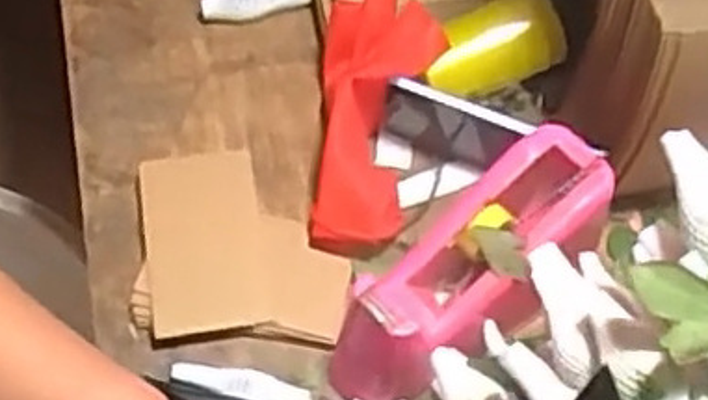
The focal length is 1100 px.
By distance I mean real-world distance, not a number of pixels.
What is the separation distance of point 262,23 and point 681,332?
0.49m

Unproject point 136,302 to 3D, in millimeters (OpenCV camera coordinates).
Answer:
(-146, 69, 743)

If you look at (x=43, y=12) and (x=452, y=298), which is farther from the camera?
(x=43, y=12)

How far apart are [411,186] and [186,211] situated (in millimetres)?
163

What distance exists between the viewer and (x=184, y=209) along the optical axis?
2.597 ft

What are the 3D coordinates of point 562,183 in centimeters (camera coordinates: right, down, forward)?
(13.3, -1.1, 70.2)

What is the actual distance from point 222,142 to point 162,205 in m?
0.06

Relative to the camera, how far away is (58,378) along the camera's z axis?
1.618 feet

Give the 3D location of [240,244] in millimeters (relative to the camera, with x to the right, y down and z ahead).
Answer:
(-80, 32, 778)

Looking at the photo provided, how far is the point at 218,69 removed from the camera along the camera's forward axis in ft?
2.87

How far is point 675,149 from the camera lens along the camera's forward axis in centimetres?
51.9

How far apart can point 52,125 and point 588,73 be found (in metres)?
1.42

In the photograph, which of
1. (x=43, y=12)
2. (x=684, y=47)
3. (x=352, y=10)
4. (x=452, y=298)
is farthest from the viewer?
(x=43, y=12)

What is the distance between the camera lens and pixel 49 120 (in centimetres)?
195.7

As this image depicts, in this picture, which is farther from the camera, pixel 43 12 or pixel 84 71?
pixel 43 12

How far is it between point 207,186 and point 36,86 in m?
1.26

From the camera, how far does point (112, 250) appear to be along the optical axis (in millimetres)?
754

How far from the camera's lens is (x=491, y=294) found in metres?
0.69

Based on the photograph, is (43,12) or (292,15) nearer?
(292,15)

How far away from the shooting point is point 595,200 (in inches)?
27.61

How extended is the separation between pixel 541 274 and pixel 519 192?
142mm

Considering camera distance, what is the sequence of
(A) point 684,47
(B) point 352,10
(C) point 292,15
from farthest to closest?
(C) point 292,15 → (B) point 352,10 → (A) point 684,47

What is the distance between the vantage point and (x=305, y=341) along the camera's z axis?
738 millimetres
